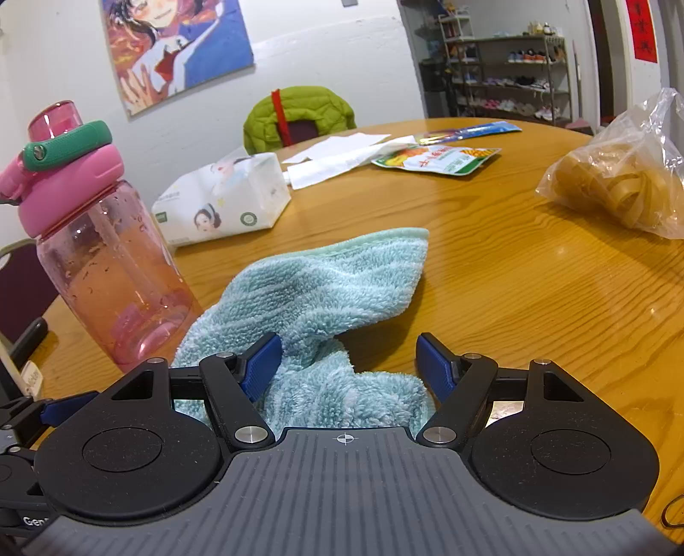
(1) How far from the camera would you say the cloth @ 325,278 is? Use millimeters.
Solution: Roughly 147 millimeters.
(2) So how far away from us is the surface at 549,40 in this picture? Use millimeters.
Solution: The surface at 549,40 sits about 1705 millimeters away.
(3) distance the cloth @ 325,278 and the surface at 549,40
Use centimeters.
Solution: About 295.6 centimeters, straight-line.
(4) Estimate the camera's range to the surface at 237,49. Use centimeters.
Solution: Roughly 122.6 centimeters from the viewpoint.
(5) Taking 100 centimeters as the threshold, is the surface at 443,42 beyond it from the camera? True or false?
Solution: true
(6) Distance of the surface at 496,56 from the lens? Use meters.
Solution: 2.397 meters.
